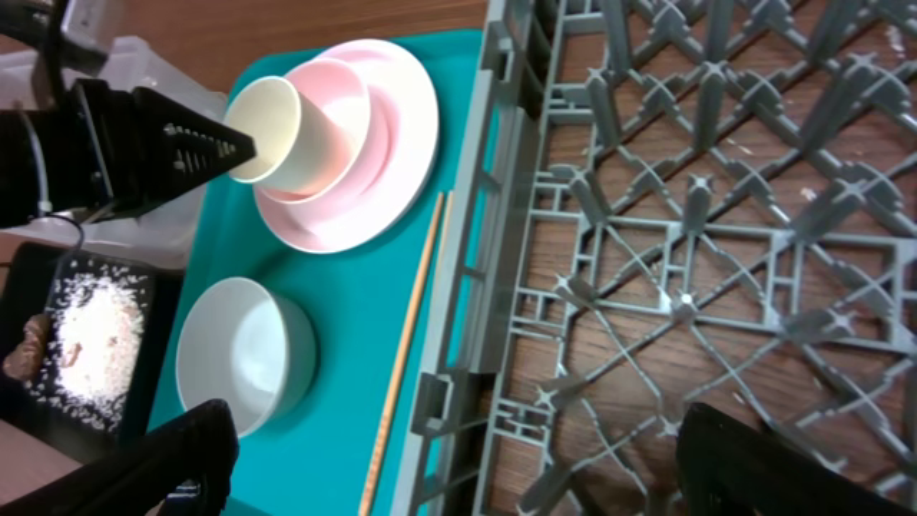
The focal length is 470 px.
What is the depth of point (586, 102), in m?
0.308
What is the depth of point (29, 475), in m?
0.508
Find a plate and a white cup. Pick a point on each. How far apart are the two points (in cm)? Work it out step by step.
Plate: at (390, 69), depth ≈ 37.4 cm
White cup: at (304, 149), depth ≈ 31.0 cm
Difference across the image ≈ 9.3 cm
Depth difference = 37.4 − 31.0 = 6.4 cm
Straight-line distance = √(difference across the image² + depth difference²) = √(9.3² + 6.4²) = 11.3 cm
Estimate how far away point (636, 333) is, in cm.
27.3
